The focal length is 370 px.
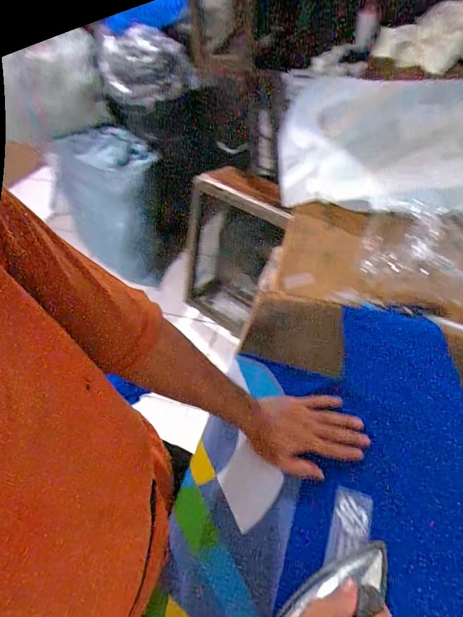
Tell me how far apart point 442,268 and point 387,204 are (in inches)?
7.05

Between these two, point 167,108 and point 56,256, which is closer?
point 56,256

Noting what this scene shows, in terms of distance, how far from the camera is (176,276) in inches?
70.98

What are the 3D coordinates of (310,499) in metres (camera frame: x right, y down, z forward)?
(0.113, 0.273, 0.525)

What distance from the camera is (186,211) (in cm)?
154.2

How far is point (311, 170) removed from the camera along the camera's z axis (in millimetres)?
1022

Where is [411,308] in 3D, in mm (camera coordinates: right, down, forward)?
(365, -1, 741)

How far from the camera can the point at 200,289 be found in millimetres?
1782

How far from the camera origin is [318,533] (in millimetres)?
502

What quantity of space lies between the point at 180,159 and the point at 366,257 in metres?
0.983

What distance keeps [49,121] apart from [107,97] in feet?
0.913

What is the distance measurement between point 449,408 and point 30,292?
0.615 meters

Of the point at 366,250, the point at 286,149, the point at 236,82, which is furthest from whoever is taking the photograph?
the point at 236,82

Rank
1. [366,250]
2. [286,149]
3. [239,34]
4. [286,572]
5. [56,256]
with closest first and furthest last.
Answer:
[56,256], [286,572], [366,250], [286,149], [239,34]

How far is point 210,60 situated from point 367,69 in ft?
1.927

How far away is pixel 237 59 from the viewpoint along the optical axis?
1.303 m

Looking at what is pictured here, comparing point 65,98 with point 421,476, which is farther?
point 65,98

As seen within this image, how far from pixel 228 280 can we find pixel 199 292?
185 mm

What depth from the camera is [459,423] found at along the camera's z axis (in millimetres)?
567

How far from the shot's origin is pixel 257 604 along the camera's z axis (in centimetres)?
46.4

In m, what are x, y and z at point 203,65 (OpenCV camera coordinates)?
(-0.111, -0.961, 1.450)

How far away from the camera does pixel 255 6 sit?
102.8 centimetres

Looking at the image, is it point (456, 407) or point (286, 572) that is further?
point (456, 407)
